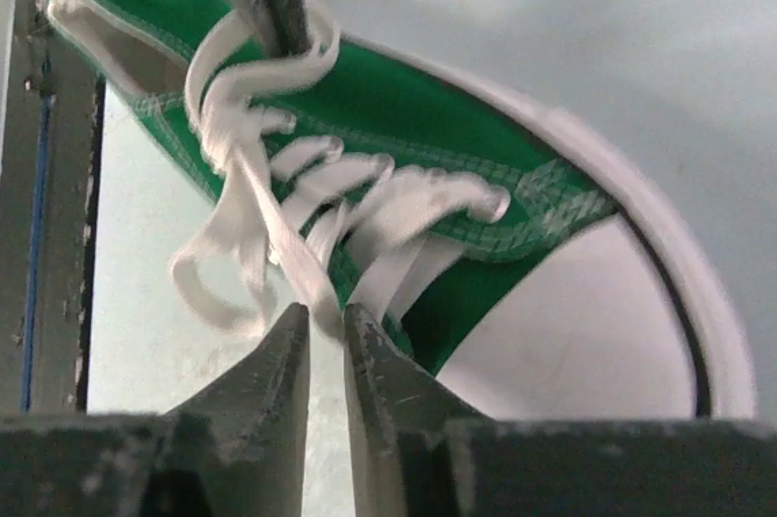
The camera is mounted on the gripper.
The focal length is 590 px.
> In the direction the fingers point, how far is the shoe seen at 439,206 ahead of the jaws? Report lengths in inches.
0.7
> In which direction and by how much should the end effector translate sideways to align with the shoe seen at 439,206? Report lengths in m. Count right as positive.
0.028
